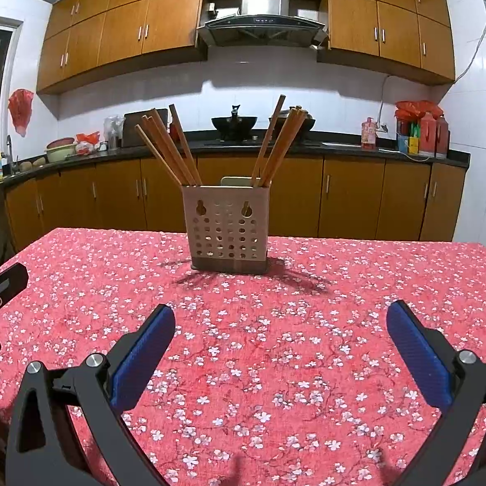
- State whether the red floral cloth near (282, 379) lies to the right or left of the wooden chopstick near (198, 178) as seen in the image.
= right
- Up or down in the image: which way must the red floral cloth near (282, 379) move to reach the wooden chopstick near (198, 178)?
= up
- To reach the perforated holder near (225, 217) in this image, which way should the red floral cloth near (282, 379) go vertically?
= up
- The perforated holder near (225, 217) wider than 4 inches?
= yes
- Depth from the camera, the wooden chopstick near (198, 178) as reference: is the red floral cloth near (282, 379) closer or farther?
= closer
